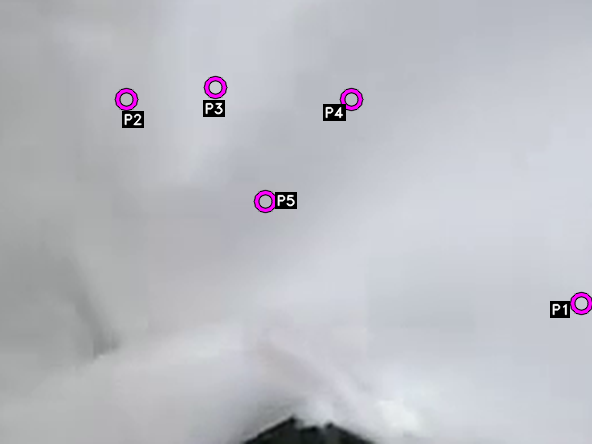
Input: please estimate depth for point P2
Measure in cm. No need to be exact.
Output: Roughly 12 centimeters.
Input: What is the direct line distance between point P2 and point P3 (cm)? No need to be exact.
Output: Straight line: 1 centimeter.
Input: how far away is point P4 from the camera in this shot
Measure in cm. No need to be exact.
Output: It's about 11 centimeters away.
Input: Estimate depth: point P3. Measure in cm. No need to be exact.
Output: Approximately 12 centimeters.
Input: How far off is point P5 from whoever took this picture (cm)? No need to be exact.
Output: 12 centimeters or so.
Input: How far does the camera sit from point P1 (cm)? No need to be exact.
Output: The depth is 12 centimeters.
